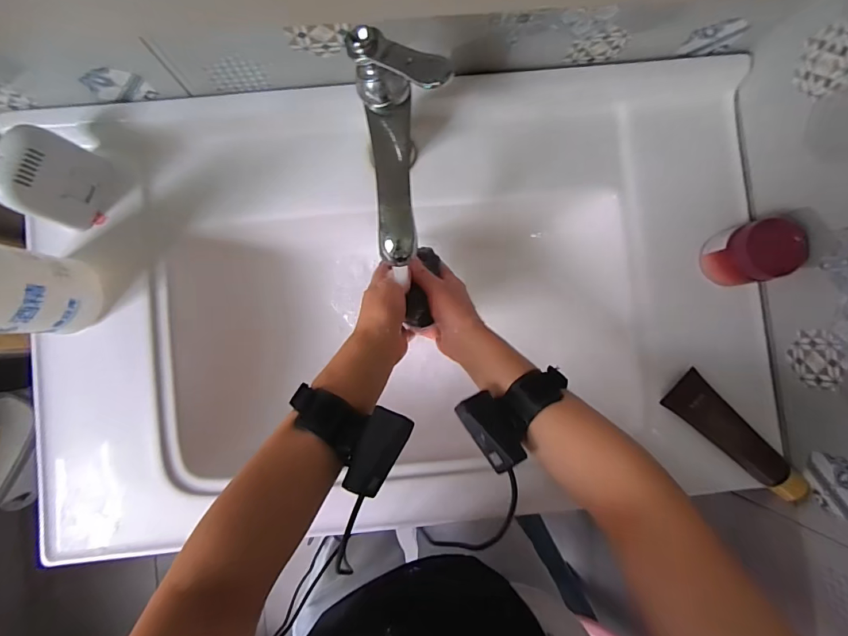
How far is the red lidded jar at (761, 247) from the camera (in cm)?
44.3
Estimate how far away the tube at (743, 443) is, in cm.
45.0
